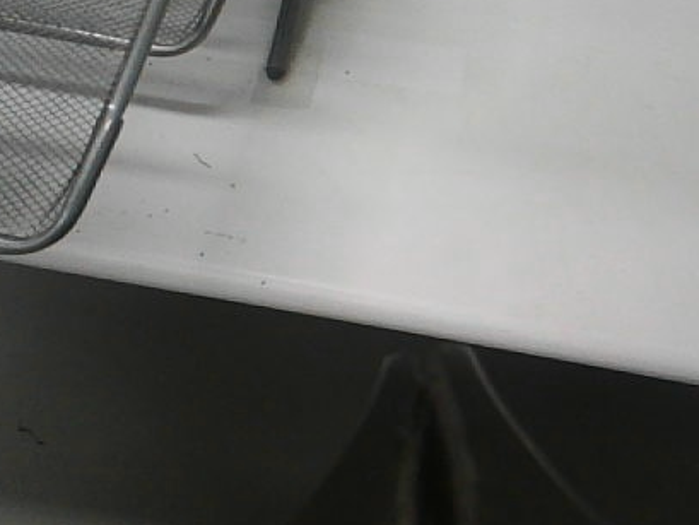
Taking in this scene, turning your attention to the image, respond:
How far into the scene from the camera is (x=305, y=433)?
113.3 cm

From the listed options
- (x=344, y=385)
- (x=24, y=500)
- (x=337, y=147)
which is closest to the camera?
(x=337, y=147)

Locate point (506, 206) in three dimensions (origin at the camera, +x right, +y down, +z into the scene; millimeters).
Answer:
(76, -27, 402)

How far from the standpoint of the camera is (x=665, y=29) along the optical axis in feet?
1.448

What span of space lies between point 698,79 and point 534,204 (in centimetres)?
12.0

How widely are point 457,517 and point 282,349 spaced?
96.7cm

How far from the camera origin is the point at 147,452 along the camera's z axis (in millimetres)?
1141

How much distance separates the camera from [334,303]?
387 millimetres

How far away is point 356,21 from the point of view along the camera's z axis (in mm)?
447

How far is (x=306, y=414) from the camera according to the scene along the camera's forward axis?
1138mm

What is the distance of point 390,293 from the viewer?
38.6 centimetres

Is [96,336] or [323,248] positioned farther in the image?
[96,336]

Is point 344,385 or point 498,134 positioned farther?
point 344,385

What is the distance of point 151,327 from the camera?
1.121 m

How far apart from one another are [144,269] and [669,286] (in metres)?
0.242

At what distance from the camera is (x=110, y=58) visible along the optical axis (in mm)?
440

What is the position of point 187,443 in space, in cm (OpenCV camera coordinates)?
(-20.8, 23.2, 114.1)

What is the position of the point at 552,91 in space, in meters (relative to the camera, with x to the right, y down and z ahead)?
(0.106, -0.089, 0.427)

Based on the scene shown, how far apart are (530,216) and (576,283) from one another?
3.9 centimetres

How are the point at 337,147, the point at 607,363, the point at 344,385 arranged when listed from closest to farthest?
the point at 607,363, the point at 337,147, the point at 344,385

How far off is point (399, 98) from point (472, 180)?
6.0 centimetres

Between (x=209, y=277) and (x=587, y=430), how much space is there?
640 mm

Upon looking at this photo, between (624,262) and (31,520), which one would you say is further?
(31,520)
